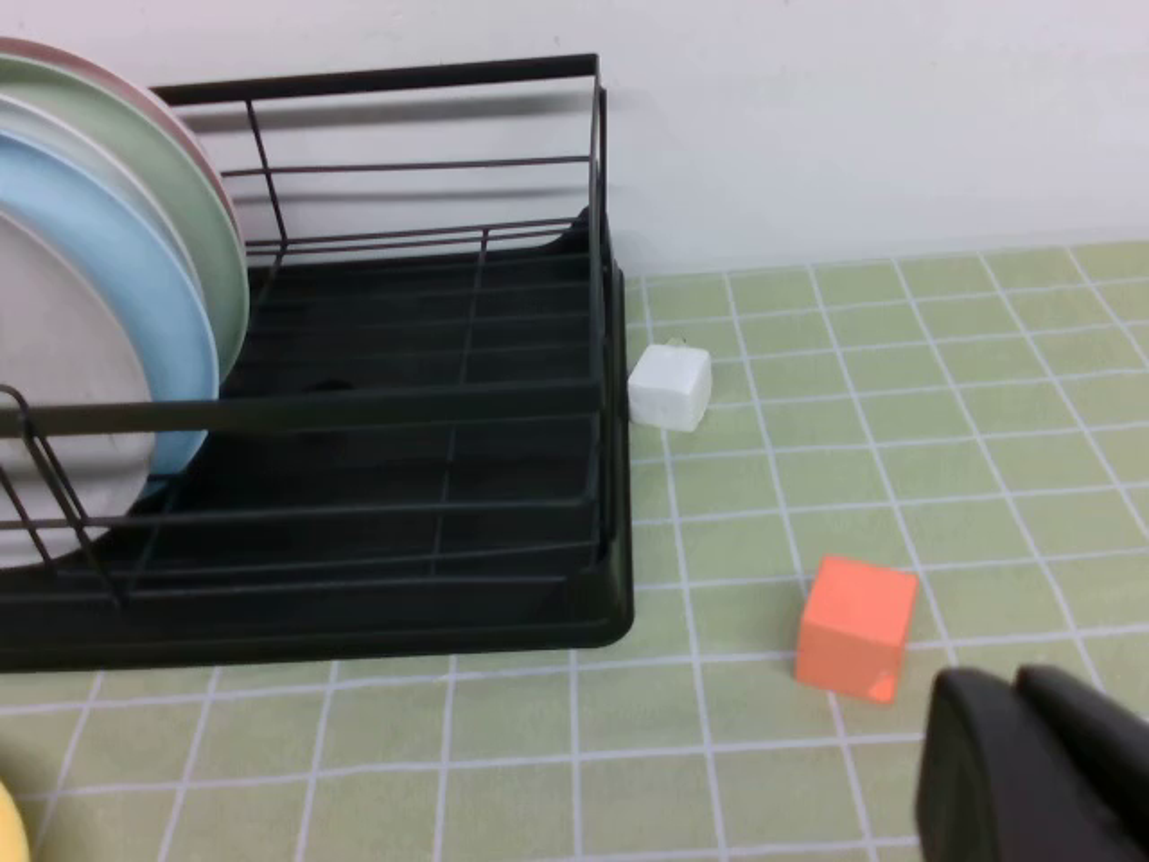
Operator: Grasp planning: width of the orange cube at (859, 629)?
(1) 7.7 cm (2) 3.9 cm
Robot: 2
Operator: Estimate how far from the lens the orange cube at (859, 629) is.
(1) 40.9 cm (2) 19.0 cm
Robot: 1
